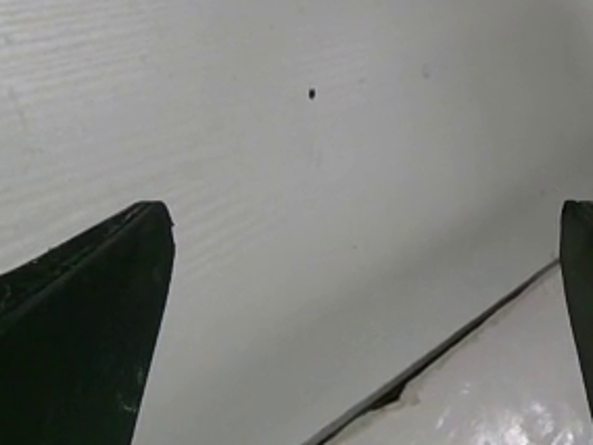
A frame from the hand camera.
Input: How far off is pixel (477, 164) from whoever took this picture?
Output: Roughly 39.9 cm from the viewpoint.
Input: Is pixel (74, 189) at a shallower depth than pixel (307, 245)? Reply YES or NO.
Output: YES.
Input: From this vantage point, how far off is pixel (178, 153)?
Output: Close to 30.1 cm.
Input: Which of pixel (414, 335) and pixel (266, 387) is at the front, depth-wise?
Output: Pixel (266, 387), it seems.
